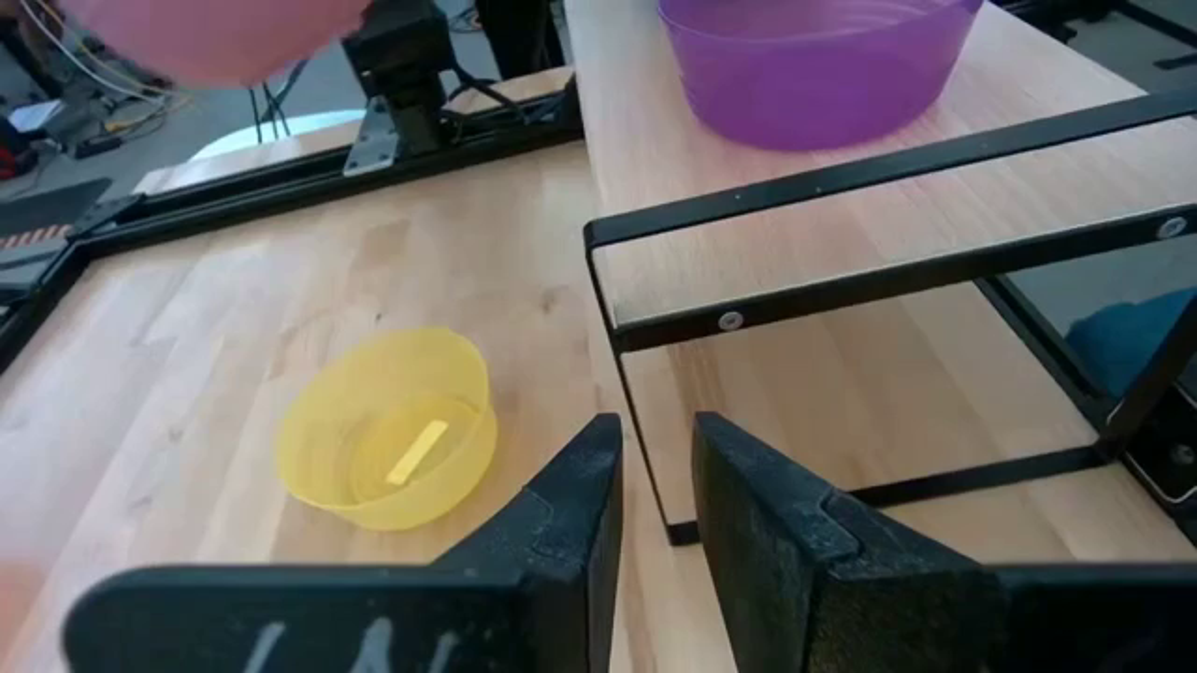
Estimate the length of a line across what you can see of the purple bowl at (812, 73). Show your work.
Real size ≈ 9.4 cm
Edges: (681, 74), (947, 74)
Size in pixels = 947 - 681 = 266 px
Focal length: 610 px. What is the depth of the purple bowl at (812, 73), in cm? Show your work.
Distance from the camera = focal length · real size / size in pixels = 610 · 9.4 / 266 = 21.6 cm
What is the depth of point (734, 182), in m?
0.218
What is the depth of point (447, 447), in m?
0.348
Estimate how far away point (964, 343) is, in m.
0.330
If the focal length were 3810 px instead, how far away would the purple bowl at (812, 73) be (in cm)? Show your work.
Distance from the camera = focal length · real size / size in pixels = 3810 · 9.4 / 266 = 134.6 cm
